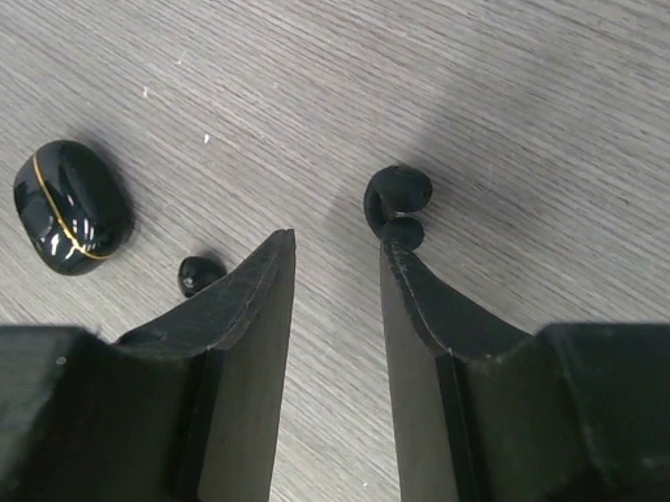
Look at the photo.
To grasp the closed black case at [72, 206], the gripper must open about 5.0 centimeters.
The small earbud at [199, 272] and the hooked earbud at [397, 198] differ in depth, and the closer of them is the hooked earbud.
